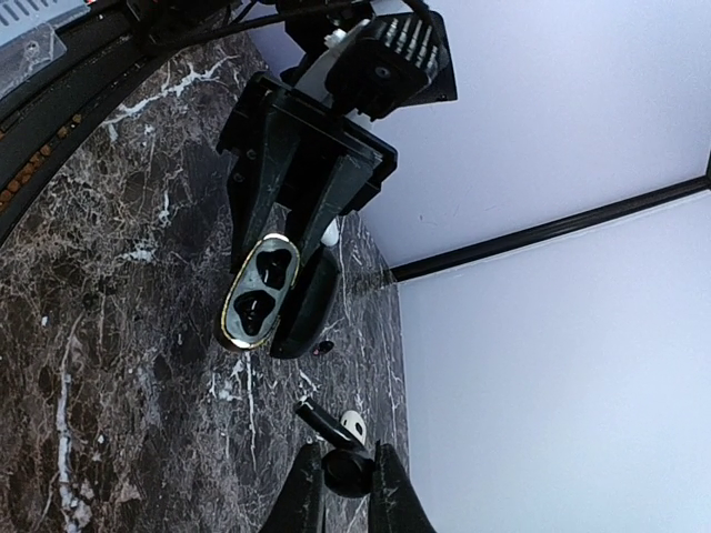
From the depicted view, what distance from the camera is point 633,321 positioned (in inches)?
25.04

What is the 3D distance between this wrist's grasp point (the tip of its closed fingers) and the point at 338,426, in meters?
0.010

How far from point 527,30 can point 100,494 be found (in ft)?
2.562

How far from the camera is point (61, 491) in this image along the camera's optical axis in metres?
0.131

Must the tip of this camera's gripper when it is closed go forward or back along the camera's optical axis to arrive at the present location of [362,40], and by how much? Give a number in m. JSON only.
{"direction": "forward", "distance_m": 0.040}

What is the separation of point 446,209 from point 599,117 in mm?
408

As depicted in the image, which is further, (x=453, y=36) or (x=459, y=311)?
(x=459, y=311)

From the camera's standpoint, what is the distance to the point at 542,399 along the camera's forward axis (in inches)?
25.32

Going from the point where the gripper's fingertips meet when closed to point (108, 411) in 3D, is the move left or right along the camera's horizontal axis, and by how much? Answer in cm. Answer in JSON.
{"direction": "left", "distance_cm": 13.5}

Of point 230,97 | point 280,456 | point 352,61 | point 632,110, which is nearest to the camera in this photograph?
point 352,61

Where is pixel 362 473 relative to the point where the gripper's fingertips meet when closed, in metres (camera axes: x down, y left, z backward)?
(-0.004, -0.004, 0.014)

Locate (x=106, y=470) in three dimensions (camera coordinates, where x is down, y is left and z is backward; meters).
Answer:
(0.112, 0.131, -0.161)

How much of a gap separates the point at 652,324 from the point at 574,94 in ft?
1.625

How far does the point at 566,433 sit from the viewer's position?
580 millimetres

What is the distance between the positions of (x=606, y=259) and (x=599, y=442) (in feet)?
1.401

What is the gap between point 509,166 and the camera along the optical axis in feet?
2.431

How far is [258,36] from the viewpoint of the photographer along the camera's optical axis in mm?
511

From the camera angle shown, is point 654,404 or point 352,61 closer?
point 352,61

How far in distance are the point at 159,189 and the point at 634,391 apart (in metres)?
0.813

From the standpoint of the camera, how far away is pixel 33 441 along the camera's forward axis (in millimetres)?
129

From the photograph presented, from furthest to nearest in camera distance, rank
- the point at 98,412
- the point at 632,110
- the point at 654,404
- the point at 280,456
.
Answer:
1. the point at 632,110
2. the point at 654,404
3. the point at 280,456
4. the point at 98,412

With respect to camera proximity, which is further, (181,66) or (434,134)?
(434,134)

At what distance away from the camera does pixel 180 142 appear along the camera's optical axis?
30.2cm

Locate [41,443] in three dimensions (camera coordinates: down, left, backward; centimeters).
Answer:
(8.7, 14.9, -13.2)

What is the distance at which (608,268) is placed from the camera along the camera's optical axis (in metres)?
0.734

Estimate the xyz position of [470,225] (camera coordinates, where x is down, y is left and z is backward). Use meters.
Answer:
(-0.100, -0.302, -0.879)

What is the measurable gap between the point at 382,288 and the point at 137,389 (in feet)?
2.079
